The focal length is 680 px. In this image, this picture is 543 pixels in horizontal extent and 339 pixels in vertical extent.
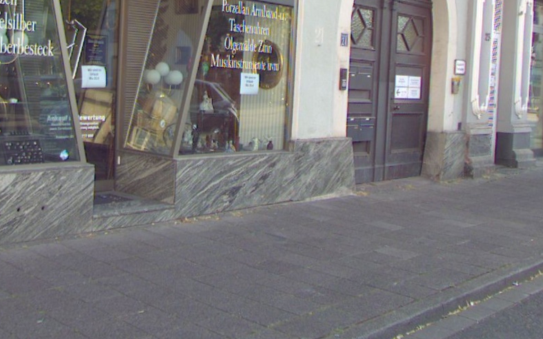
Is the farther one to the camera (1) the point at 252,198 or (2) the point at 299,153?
(2) the point at 299,153

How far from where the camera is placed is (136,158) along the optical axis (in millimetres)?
6693

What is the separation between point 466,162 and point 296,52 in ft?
14.7

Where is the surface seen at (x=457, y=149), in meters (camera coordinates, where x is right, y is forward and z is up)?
(2.67, 10.85, 0.32)

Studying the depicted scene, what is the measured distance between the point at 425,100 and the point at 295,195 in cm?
372

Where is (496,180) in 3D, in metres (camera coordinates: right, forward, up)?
(3.17, 10.79, -0.12)

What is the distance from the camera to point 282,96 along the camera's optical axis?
25.7 feet

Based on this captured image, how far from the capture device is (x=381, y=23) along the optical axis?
9542mm

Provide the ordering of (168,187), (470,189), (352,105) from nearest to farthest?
(168,187) < (352,105) < (470,189)

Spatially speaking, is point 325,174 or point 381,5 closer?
point 325,174

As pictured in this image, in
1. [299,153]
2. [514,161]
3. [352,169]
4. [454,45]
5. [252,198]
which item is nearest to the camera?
[252,198]

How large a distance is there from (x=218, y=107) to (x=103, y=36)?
1.45 m

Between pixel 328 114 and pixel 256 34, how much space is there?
4.07 feet

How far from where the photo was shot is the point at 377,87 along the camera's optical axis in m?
9.55

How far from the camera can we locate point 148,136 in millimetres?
6986

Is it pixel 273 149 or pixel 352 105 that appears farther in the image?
pixel 352 105

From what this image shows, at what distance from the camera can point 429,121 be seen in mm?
10830

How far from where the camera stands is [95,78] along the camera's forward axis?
656cm

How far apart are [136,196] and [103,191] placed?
1.44 feet

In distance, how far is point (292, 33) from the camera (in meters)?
7.63

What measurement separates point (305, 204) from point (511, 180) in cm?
459

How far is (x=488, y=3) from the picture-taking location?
11.0 metres

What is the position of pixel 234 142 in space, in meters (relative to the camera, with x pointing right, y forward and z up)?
(-0.39, 7.24, 0.27)
